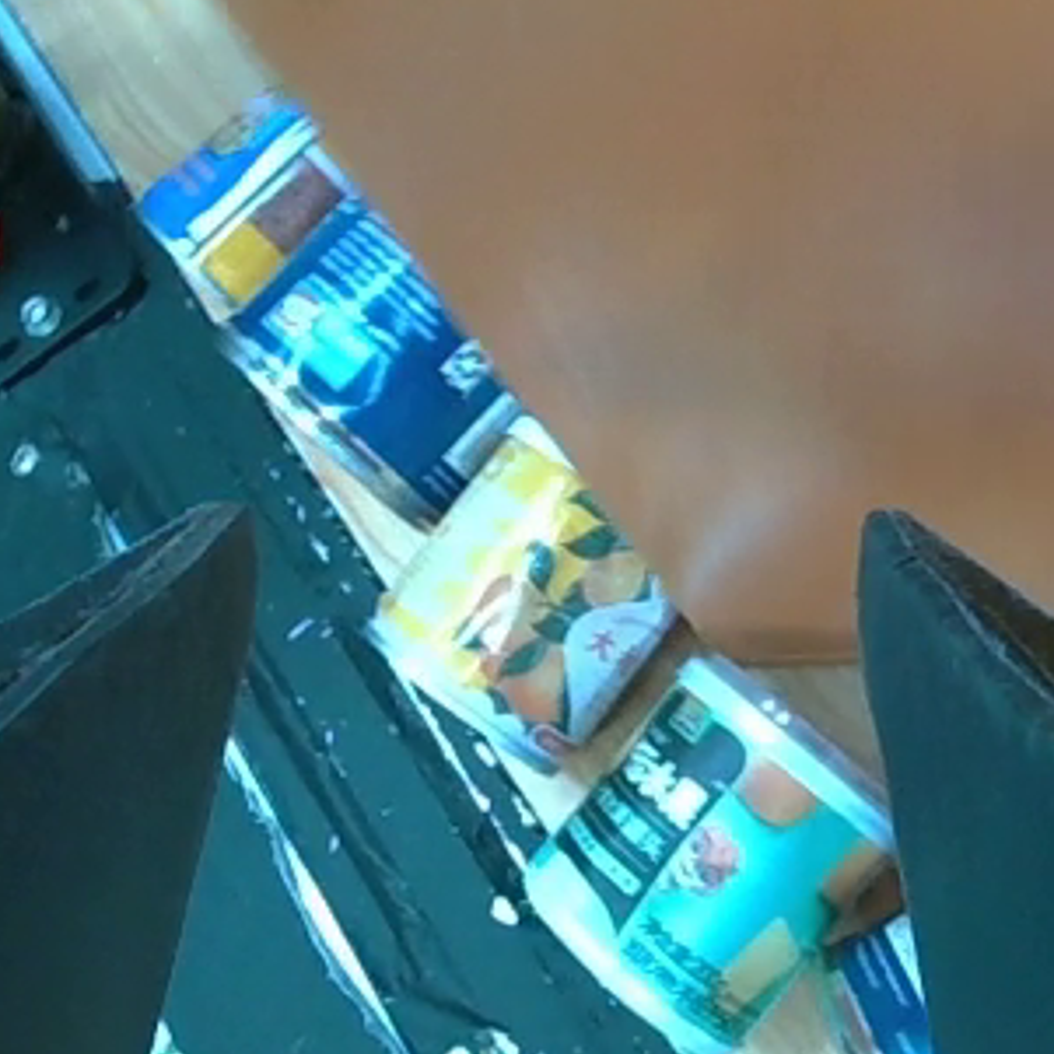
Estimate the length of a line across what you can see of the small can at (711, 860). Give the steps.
Actual span ≈ 7.1 cm
Edge pixels: (610, 989), (811, 733)
Span in the image = √((811 − 610)² + (989 − 733)²) = 325 px
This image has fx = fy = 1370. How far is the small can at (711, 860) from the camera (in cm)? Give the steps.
Distance = focal length × actual span / span in the image = 1370 × 7.1 / 325 = 29.9 cm
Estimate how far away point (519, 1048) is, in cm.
35.5
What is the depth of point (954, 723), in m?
0.11
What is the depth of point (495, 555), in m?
0.34
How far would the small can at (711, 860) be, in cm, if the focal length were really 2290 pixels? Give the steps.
Distance = focal length × actual span / span in the image = 2290 × 7.1 / 325 = 50.0 cm
